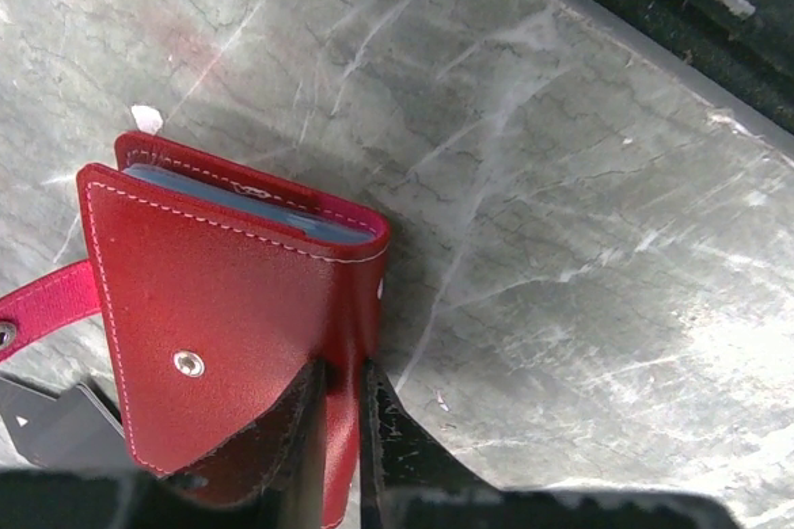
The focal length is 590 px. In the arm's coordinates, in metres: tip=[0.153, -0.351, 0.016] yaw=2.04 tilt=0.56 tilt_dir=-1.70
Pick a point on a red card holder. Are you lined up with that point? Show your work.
Red card holder: pixel (235, 299)
Where the gripper would land: (363, 356)
Gap right in the image: about -0.024 m
Gap up in the image: about 0.021 m
Image right, in the arm's axes = (cos(yaw), sin(yaw)) = (cos(2.04), sin(2.04)) = (-0.452, 0.892)
Image up, in the arm's axes = (-sin(yaw), cos(yaw)) = (-0.892, -0.452)
Move = gap right * image right + gap up * image up = -0.024 * (-0.452, 0.892) + 0.021 * (-0.892, -0.452) = (-0.008, -0.031) m
Target = tip + move = (0.153, -0.351) + (-0.008, -0.031) = (0.145, -0.382) m
Length of the move = sqrt((-0.008)^2 + (-0.031)^2) = 0.032 m
Lined up (within 0.02 m)? 0.032 >= 0.02, so no
